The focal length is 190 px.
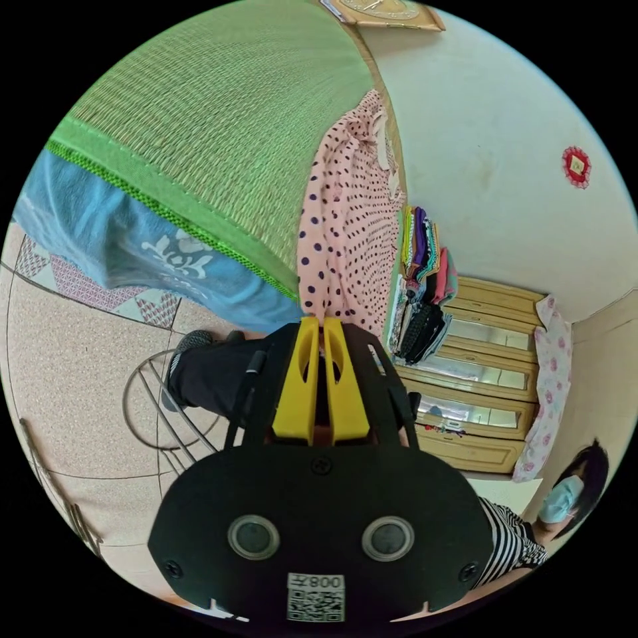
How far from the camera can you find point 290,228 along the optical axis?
0.167 meters

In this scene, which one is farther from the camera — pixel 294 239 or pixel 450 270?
pixel 450 270

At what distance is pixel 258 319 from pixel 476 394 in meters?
2.183

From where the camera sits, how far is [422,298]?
1.486 m

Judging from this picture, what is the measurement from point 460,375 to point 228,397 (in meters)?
2.091

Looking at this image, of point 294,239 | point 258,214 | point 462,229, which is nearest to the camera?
point 258,214

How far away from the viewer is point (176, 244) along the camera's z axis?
0.350 ft

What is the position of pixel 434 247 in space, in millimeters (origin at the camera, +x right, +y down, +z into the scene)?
(737, -516, 1045)

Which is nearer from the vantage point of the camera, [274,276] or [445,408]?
[274,276]

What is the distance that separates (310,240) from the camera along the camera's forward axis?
0.590 feet

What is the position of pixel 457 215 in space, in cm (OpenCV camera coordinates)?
(100.1, -81.6, 102.7)

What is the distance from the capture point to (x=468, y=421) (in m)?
1.453

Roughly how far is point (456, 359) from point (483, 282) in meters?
0.912

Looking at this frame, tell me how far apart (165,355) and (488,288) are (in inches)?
105.03

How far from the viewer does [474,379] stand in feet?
4.925

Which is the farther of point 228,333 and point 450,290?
point 450,290

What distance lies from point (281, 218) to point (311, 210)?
0.045 m

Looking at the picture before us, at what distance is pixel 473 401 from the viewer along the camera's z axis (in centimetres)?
146.9

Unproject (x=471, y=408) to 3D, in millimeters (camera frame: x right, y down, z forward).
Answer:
(1557, 862, 1469)

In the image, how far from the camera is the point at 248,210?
11.9 cm

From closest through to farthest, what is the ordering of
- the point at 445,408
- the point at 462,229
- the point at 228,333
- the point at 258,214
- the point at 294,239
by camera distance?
the point at 258,214 < the point at 294,239 < the point at 228,333 < the point at 462,229 < the point at 445,408

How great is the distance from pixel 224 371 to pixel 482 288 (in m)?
2.351

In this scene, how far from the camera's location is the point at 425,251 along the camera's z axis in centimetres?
107.7
